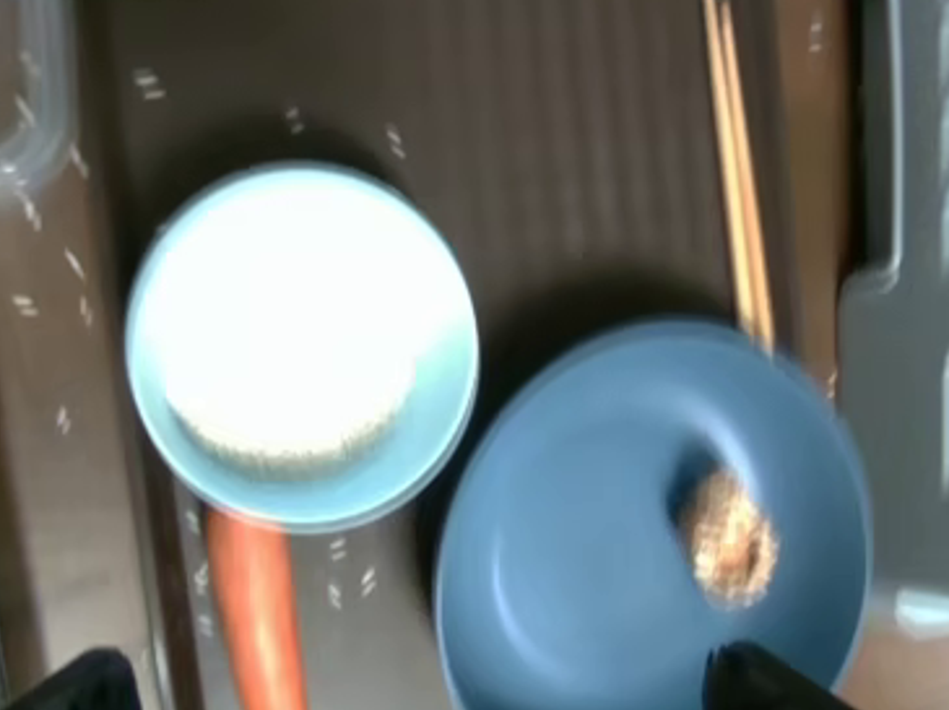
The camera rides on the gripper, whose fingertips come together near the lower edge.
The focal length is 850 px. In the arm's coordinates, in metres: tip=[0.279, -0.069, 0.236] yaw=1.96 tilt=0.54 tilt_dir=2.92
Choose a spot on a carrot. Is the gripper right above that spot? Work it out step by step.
Carrot: at (245, 544)
Spot straight below the gripper: (222, 472)
Error right in the picture ~ 0.009 m
Error up in the picture ~ -0.026 m
Picture right, in the arm's axes = (cos(yaw), sin(yaw)) = (cos(1.96), sin(1.96)) = (-0.379, 0.925)
Picture up, in the arm's axes = (-sin(yaw), cos(yaw)) = (-0.925, -0.379)
Move = error right * picture right + error up * picture up = 0.009 * (-0.379, 0.925) + (-0.026) * (-0.925, -0.379) = (0.021, 0.018) m
Target = tip + move = (0.279, -0.069) + (0.021, 0.018) = (0.300, -0.051) m
Length of the move = sqrt(0.021**2 + 0.018**2) = 0.028 m
Lined up (within 0.02 m)? 0.028 >= 0.02, so no
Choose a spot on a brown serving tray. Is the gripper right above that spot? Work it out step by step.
Brown serving tray: at (453, 53)
Spot straight below the gripper: (222, 472)
Error right in the picture ~ 0.094 m
Error up in the picture ~ 0.166 m
Picture right, in the arm's axes = (cos(yaw), sin(yaw)) = (cos(1.96), sin(1.96)) = (-0.379, 0.925)
Picture up, in the arm's axes = (-sin(yaw), cos(yaw)) = (-0.925, -0.379)
Move = error right * picture right + error up * picture up = 0.094 * (-0.379, 0.925) + 0.166 * (-0.925, -0.379) = (-0.189, 0.024) m
Target = tip + move = (0.279, -0.069) + (-0.189, 0.024) = (0.090, -0.045) m
Length of the move = sqrt((-0.189)**2 + 0.024**2) = 0.191 m
Lined up (within 0.02 m)? 0.191 >= 0.02, so no
